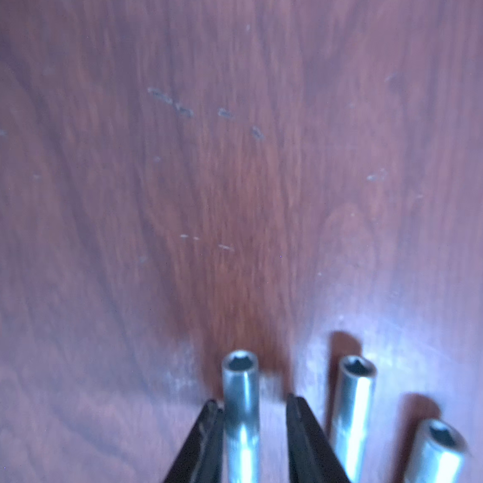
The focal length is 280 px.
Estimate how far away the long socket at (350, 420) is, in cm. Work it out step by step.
Real size: about 1.2 cm
Edge pixels: (331, 417), (368, 423)
Size in the image = sqrt((368 - 331)^2 + (423 - 417)^2) = 37 px
Depth = focal length * real size / size in the image = 280 * 1.2 / 37 = 9.1 cm
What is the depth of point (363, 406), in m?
0.09
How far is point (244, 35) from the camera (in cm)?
7.5
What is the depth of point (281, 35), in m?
0.07
